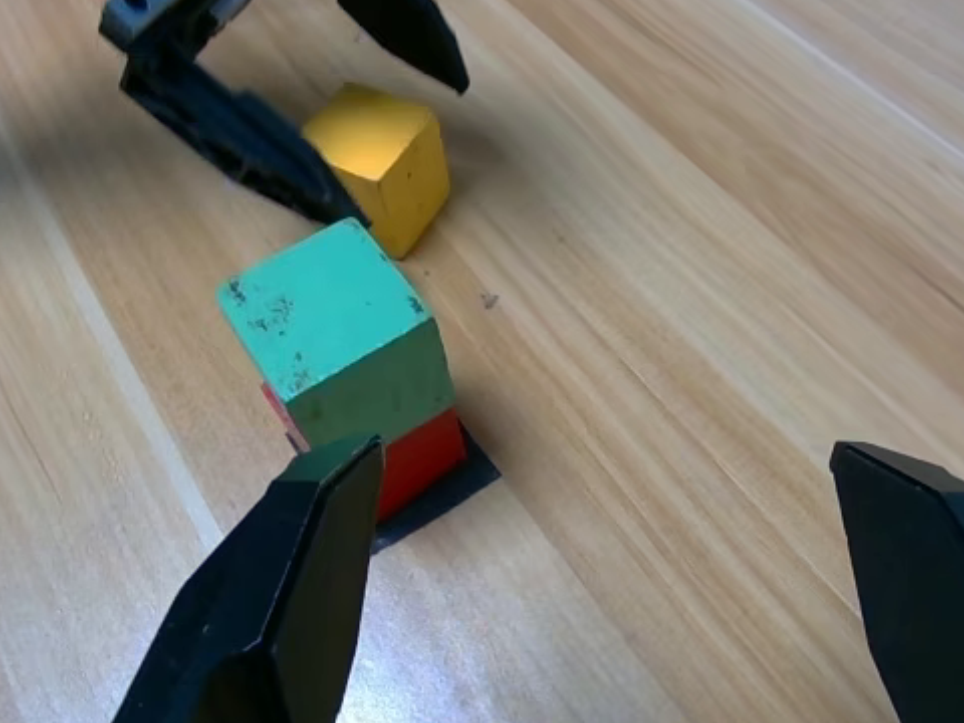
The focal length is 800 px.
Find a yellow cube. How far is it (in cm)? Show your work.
Pixel: (380, 137)
Edges: (343, 88), (433, 218)
Size in pixels = sqrt((433 - 343)**2 + (218 - 88)**2) = 158 px
Actual size ~ 5.6 cm
Distance = focal length * actual size / size in pixels = 800 * 5.6 / 158 = 28.4 cm
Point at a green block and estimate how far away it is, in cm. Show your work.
Pixel: (336, 328)
Edges: (289, 249), (401, 435)
Size in pixels = sqrt((401 - 289)**2 + (435 - 249)**2) = 217 px
Actual size ~ 5.7 cm
Distance = focal length * actual size / size in pixels = 800 * 5.7 / 217 = 21.0 cm
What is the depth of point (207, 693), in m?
0.075
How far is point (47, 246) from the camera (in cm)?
31.1
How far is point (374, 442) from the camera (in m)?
0.125
